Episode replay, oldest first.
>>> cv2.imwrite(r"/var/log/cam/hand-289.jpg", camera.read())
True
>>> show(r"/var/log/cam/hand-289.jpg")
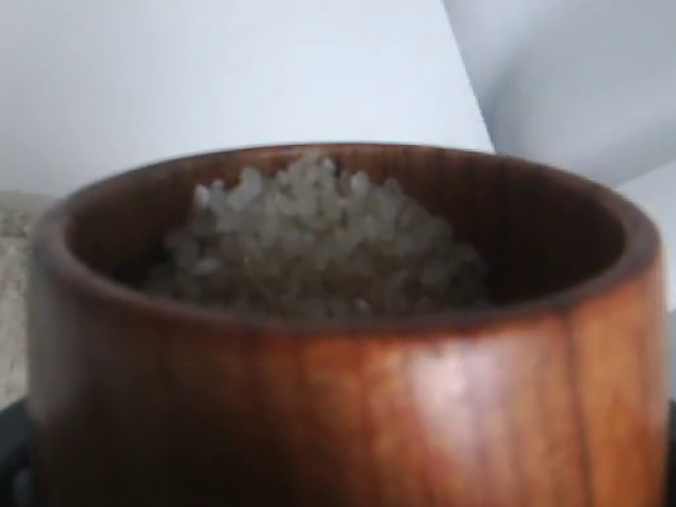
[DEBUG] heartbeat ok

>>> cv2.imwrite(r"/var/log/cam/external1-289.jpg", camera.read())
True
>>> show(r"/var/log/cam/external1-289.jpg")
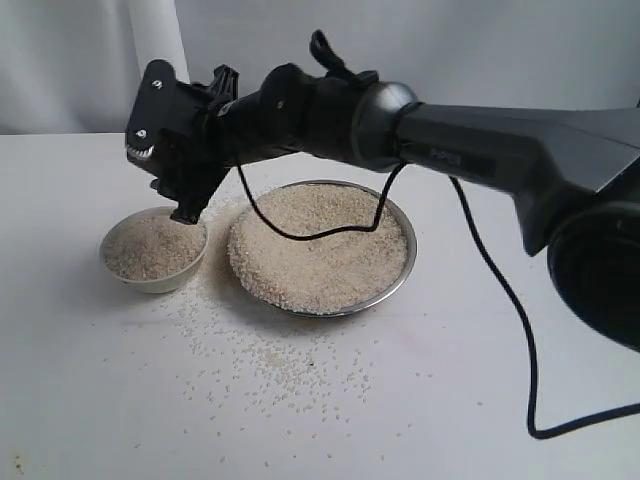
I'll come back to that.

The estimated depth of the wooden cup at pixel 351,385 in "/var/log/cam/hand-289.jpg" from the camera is 0.055 metres.
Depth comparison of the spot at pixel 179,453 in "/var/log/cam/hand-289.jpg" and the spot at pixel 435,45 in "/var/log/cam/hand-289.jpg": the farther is the spot at pixel 435,45 in "/var/log/cam/hand-289.jpg".
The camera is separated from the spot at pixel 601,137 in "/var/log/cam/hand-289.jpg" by 0.437 metres.
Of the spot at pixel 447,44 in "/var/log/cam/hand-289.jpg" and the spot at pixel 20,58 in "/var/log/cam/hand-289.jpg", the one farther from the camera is the spot at pixel 447,44 in "/var/log/cam/hand-289.jpg".
